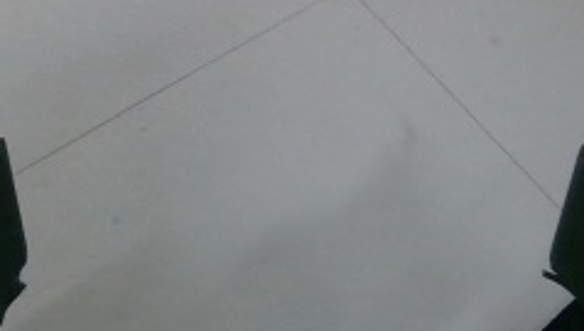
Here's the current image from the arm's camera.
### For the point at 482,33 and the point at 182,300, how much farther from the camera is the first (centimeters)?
about 5.1 centimeters

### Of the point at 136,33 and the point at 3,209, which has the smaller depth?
the point at 3,209

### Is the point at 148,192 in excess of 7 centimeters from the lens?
yes

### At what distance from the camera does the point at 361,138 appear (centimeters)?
about 14.6 centimeters

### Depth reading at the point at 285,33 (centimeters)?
about 15.8 centimeters

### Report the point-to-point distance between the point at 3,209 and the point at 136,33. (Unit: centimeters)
about 8.6 centimeters

